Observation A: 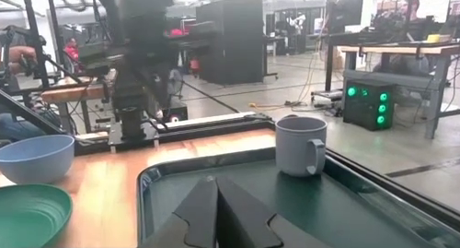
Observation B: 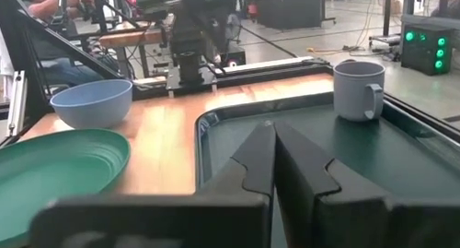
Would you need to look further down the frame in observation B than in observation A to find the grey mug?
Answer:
no
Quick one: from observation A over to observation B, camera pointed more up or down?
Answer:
down
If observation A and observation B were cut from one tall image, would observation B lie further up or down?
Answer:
down
